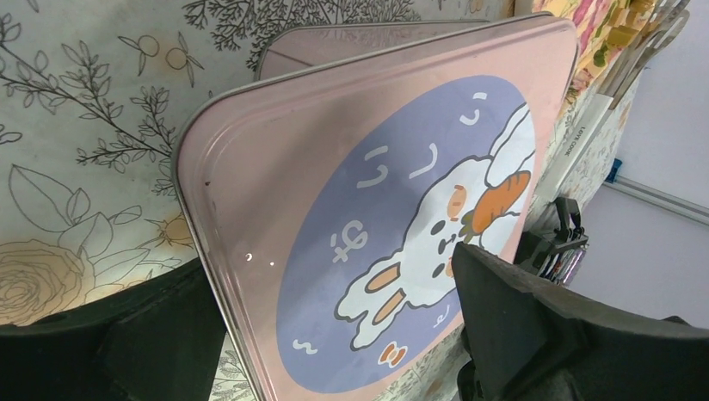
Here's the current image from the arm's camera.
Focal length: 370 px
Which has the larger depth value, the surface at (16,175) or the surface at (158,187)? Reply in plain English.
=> Looking at the surface at (16,175) and the surface at (158,187), the one further back is the surface at (158,187).
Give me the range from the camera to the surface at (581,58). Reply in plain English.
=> The estimated depth of the surface at (581,58) from the camera is 38.0 cm.
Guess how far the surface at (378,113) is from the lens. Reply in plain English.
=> The surface at (378,113) has a depth from the camera of 10.9 cm.
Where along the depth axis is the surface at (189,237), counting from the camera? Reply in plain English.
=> Relative to the camera, the surface at (189,237) sits at a depth of 15.6 cm.
